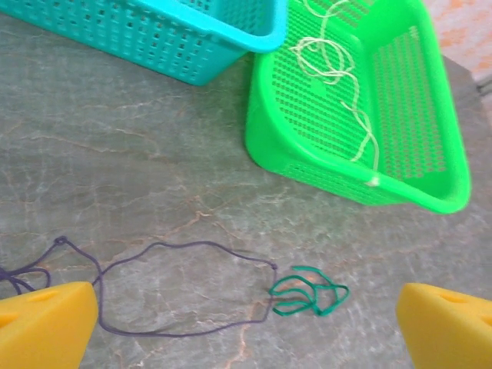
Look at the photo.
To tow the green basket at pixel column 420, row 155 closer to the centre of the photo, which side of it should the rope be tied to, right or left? Left
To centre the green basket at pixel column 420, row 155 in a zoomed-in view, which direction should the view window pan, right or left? Right
